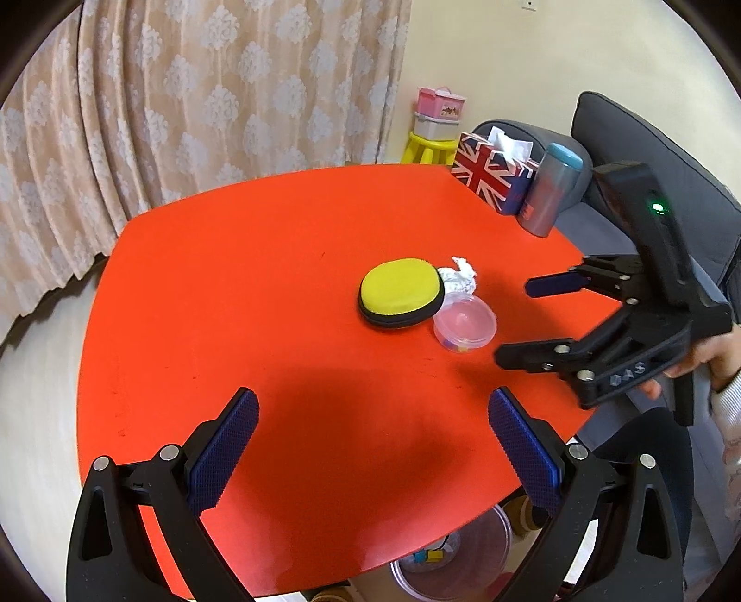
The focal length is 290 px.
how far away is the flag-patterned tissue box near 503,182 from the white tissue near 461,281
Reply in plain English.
The actual distance between the white tissue near 461,281 and the flag-patterned tissue box near 503,182 is close to 0.266 m.
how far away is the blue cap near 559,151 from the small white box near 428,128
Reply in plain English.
The actual distance between the small white box near 428,128 and the blue cap near 559,151 is close to 1.178 m.
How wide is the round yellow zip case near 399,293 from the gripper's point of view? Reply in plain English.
The width across the round yellow zip case near 399,293 works out to 0.073 m.
